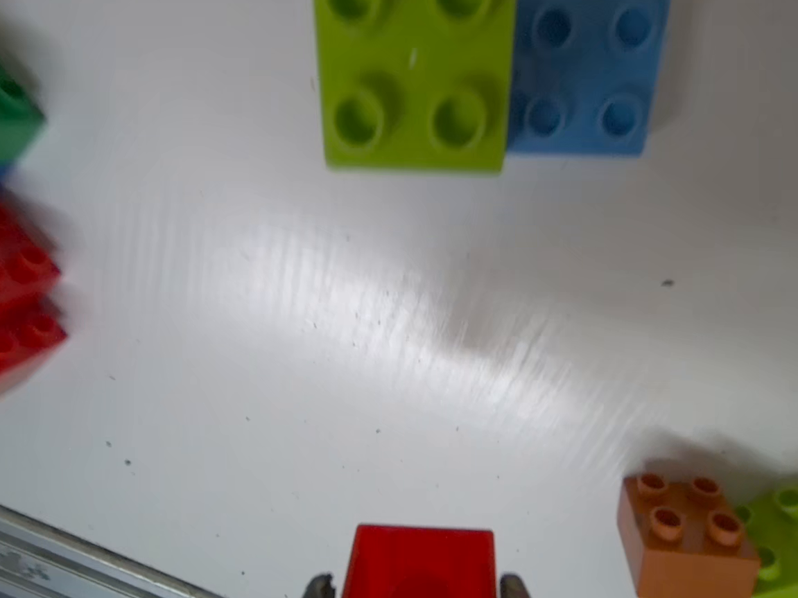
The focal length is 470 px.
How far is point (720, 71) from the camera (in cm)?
11.6
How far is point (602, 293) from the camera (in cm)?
14.1
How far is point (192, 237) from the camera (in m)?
0.151
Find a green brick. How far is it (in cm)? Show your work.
Location: (411, 1)
Edges: (318, 54), (512, 54)
Apparent size = 512 − 318 = 194 px
True size ≈ 3.7 cm
Depth = focal length × true size / apparent size = 470 × 3.7 / 194 = 9.0 cm
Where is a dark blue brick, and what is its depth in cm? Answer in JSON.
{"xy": [586, 33], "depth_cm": 10.1}
